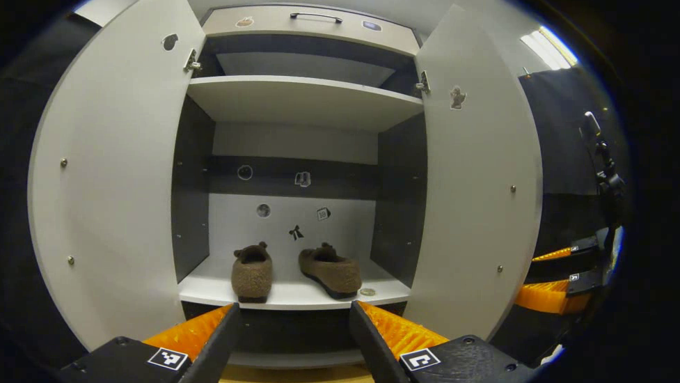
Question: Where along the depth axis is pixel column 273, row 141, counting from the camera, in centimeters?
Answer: about 57.7 cm

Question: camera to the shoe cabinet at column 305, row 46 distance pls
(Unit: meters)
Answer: about 0.394 m

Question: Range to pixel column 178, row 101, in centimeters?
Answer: about 27.0 cm

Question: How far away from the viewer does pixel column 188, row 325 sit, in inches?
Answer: about 3.2 in

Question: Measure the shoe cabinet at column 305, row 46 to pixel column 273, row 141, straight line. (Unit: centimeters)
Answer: about 30.3 cm

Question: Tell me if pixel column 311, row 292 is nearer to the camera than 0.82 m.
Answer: yes

